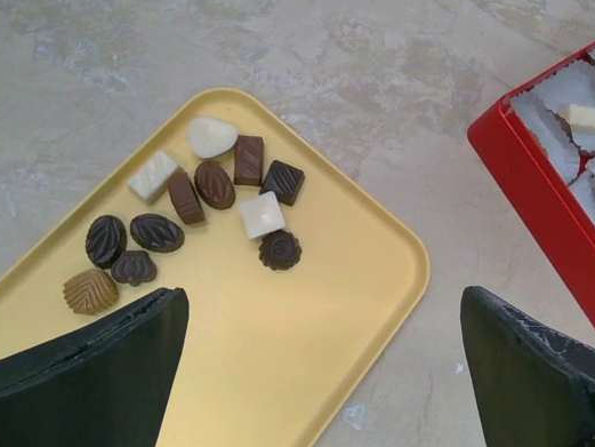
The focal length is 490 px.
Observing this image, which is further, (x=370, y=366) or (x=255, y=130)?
(x=255, y=130)

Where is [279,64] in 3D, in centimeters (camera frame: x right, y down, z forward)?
(-1.4, -12.6, 39.1)

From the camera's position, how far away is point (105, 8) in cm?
38.7

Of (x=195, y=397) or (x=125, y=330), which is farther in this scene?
(x=195, y=397)

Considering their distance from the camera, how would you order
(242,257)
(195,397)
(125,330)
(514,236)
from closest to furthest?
(125,330), (195,397), (242,257), (514,236)

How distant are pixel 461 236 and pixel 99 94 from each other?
0.292m

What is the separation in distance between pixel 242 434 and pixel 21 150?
0.246 m

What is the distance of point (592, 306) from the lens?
14.19 inches

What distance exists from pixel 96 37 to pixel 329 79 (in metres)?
0.178

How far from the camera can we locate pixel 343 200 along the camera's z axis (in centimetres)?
36.9

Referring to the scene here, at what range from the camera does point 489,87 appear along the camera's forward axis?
1.334ft

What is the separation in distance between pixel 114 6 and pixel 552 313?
0.415 m

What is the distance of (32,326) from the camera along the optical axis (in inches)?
13.04

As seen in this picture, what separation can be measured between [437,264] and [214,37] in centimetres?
24.9

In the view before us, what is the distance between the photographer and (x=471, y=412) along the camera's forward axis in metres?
0.347

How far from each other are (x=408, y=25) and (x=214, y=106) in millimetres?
181

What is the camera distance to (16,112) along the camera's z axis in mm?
363

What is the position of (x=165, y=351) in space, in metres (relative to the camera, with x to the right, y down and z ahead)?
(-0.035, 0.034, 0.134)

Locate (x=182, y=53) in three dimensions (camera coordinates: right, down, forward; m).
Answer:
(-0.087, -0.131, 0.385)

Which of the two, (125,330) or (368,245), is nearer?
(125,330)

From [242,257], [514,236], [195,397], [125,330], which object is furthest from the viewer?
[514,236]

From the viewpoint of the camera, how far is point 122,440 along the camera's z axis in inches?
4.31

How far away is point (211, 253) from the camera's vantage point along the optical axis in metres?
0.351
